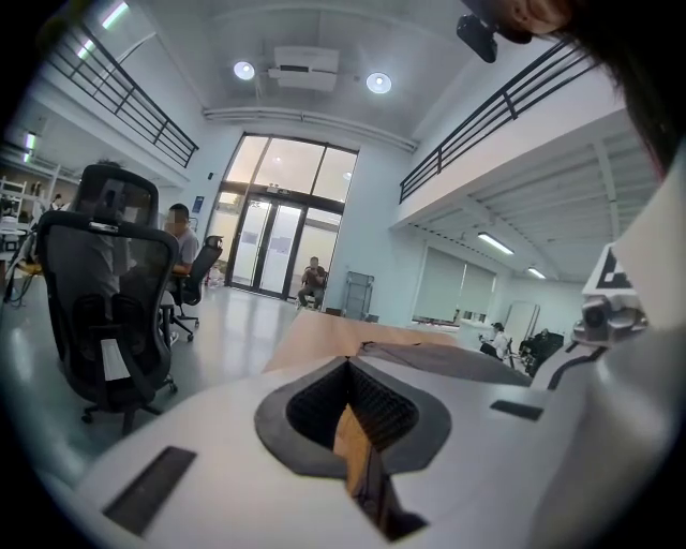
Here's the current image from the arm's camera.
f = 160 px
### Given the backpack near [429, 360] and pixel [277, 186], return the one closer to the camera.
backpack near [429, 360]

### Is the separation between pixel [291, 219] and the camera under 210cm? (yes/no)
No.

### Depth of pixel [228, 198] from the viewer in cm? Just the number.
369

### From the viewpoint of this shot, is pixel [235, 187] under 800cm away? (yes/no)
Yes.

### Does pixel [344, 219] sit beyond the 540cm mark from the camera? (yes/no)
No.

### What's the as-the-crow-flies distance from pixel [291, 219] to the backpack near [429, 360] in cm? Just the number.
437

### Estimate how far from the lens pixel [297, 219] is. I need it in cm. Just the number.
400

